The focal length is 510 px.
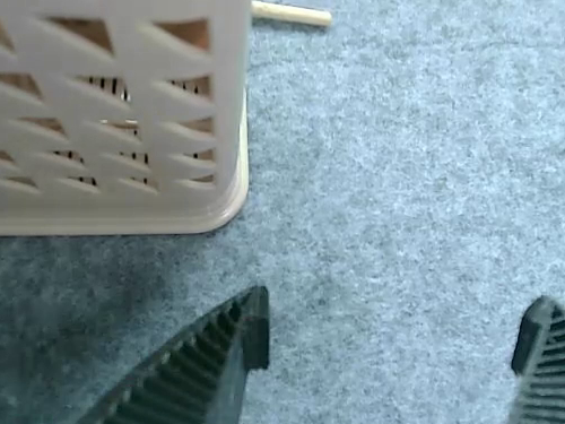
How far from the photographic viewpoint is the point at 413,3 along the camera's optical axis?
0.219 metres

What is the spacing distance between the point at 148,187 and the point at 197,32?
66 millimetres

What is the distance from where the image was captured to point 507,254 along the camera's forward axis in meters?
0.182

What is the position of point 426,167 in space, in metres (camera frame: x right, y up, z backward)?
(0.055, 0.017, -0.190)

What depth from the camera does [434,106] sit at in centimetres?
20.1

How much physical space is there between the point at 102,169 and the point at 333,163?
8.5 centimetres

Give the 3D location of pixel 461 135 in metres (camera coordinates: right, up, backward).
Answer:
(0.071, 0.030, -0.198)

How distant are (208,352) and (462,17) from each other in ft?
0.624

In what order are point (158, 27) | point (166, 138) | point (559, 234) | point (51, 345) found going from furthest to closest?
point (559, 234) → point (51, 345) → point (166, 138) → point (158, 27)

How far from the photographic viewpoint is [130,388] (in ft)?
0.270

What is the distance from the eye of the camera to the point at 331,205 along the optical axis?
18.0 cm

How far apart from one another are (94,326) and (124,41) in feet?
0.332

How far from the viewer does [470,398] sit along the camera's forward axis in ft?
0.537

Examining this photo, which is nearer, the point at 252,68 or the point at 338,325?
the point at 338,325

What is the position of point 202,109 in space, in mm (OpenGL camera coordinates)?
(-17, 21, -107)

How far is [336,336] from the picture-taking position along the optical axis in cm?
16.5

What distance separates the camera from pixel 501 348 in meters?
0.170

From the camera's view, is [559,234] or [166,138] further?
[559,234]

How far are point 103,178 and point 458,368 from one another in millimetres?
124

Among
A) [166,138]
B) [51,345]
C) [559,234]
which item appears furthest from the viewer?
[559,234]

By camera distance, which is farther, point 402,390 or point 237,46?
point 402,390

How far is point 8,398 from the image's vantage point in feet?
0.489

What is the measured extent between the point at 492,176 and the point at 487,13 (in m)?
0.082
